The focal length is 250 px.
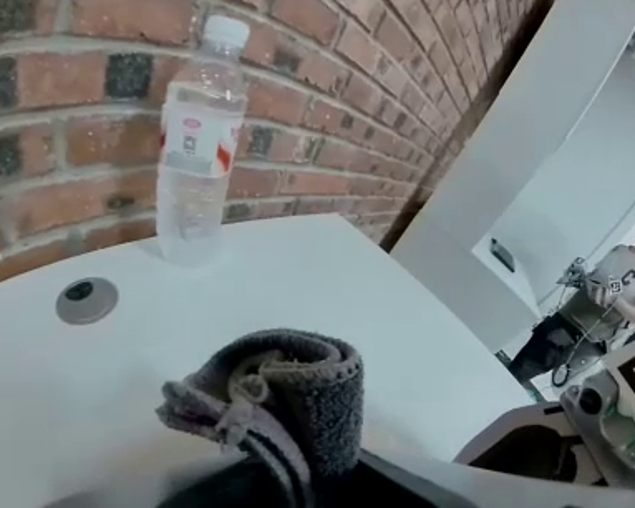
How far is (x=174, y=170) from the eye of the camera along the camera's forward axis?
197 mm

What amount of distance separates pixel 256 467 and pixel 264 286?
23.6cm

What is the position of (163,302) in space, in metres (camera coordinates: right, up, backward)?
(-0.145, -0.040, -0.210)

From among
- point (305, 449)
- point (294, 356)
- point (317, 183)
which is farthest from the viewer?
point (317, 183)

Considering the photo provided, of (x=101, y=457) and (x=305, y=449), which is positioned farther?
(x=101, y=457)

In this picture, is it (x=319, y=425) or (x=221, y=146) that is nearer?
(x=319, y=425)

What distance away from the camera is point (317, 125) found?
15.98 inches

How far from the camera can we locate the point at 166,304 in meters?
0.21

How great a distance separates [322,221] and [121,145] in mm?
352

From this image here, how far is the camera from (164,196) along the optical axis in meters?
0.21

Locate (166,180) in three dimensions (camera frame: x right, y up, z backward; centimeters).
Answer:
(-12.9, 7.0, -20.4)

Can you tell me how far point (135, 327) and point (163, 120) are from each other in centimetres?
17.4

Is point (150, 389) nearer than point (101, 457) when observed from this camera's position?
No

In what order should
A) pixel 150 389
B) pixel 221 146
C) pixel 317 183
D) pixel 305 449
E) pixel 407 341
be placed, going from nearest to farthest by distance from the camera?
pixel 305 449, pixel 150 389, pixel 221 146, pixel 407 341, pixel 317 183

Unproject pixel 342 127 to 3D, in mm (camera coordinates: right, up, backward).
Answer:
(44, 230, -451)

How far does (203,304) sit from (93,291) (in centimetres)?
10.8

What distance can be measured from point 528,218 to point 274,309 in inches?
71.43

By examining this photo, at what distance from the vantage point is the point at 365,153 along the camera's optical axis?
0.56 metres

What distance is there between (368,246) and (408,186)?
52.2 centimetres

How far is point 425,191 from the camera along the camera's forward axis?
3.493 ft

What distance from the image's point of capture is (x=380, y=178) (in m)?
0.70

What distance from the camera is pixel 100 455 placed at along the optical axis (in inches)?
3.64

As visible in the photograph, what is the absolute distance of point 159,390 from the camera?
0.15 meters
